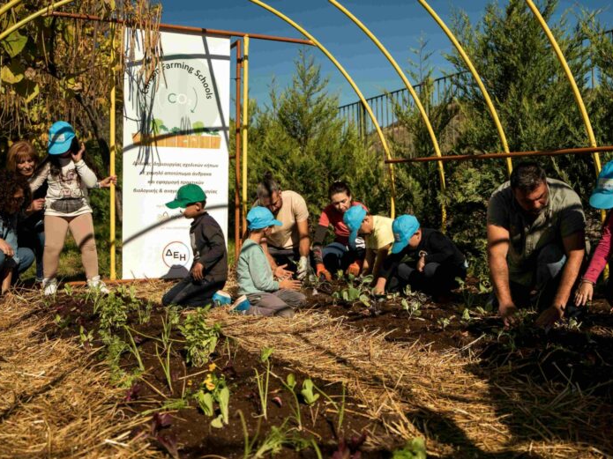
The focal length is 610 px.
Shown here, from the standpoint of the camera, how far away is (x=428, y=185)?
753 centimetres

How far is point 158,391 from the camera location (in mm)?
3052

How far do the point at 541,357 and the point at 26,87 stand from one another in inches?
194

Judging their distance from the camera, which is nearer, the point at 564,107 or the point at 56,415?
the point at 56,415

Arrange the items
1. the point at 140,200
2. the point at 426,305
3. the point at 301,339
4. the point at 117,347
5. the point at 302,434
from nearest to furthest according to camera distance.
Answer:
the point at 302,434 → the point at 117,347 → the point at 301,339 → the point at 426,305 → the point at 140,200

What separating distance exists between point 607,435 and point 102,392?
243 cm

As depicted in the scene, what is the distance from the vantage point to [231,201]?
1348cm

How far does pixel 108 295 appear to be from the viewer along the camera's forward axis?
510cm

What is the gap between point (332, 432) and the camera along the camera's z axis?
8.52 feet

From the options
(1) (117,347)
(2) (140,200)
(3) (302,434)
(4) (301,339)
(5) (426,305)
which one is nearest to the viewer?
(3) (302,434)

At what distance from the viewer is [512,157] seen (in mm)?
5798

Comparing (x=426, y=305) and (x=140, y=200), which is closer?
(x=426, y=305)

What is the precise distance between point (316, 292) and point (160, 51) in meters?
2.98

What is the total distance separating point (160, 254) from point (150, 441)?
4796 mm

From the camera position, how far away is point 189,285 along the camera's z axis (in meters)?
5.62

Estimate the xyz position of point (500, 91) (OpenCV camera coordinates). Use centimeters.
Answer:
(219, -156, 680)

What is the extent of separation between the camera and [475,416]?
294 centimetres

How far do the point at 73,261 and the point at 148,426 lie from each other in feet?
23.7

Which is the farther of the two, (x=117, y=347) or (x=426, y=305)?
(x=426, y=305)

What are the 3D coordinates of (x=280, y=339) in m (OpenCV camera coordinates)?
(-0.19, 0.81, 4.49)

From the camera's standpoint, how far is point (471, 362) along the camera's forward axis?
3775 millimetres

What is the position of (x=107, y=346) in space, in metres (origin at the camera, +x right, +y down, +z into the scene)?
(-1.27, 0.75, 3.97)

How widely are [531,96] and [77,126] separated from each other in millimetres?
6660
